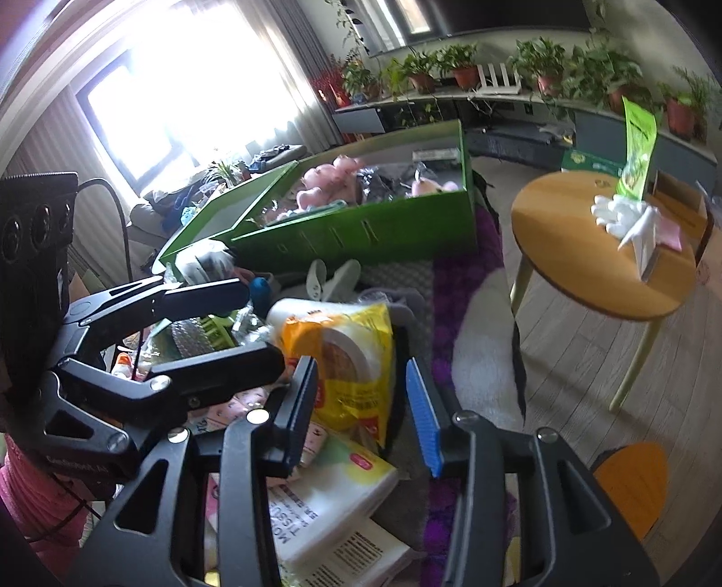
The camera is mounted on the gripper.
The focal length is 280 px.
Operator: the depth at the round wooden side table near <600, 253>? Measure in centimeters. No need to be exact.
Robot: 29 cm
Operator: Between the tissue pack near <325, 492> and the round wooden side table near <600, 253>, how far is it? Measure in centimeters. No need to be exact.
Robot: 44 cm
Operator: The tissue pack near <325, 492> vs the spot at pixel <304, 526>: is the first one farther from the camera? Yes or no?
Robot: yes
Operator: what is distance of the spot at pixel <223, 139> to the camera
Measure in centimeters. No need to be exact.
Robot: 209 cm
Operator: please estimate depth for the spot at pixel <420, 108>
Measure in centimeters. No need to be exact.
Robot: 142 cm
Operator: farther from camera: the spot at pixel <349, 381> or the spot at pixel <189, 104>?
Robot: the spot at pixel <189, 104>
